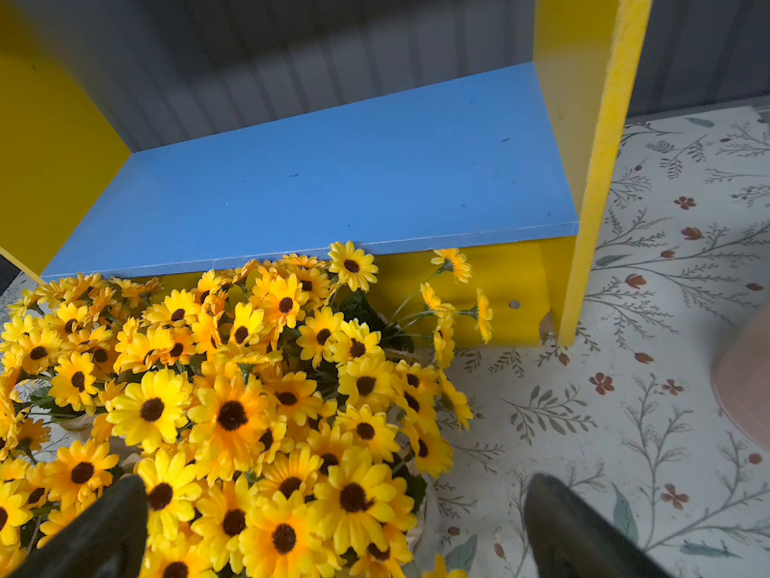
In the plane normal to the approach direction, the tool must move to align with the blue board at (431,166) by 7cm right and 2cm up.
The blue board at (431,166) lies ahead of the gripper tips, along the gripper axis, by 26cm.
